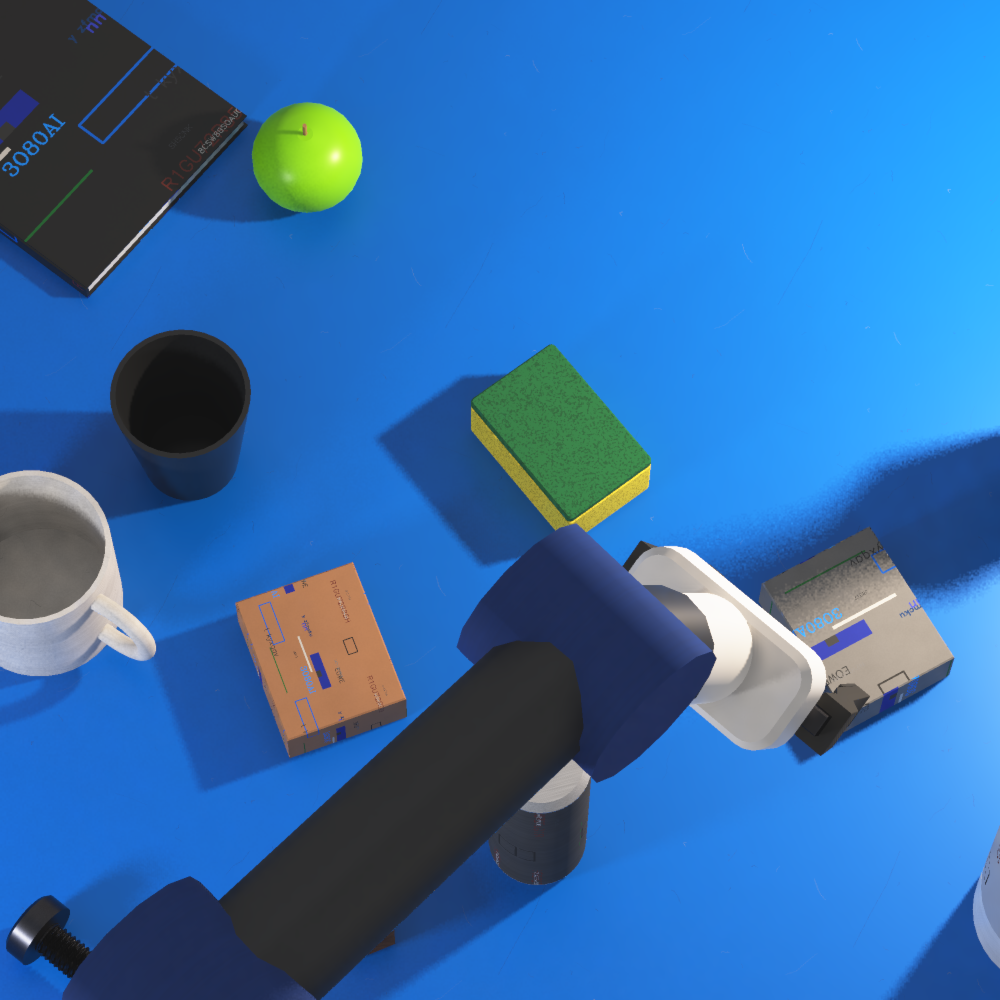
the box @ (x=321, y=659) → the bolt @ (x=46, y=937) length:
0.2 meters
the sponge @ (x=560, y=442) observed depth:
2.3 meters
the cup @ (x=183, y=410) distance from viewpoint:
2.3 meters
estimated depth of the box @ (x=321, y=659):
2.2 meters
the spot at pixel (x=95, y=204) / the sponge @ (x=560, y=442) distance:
0.3 meters
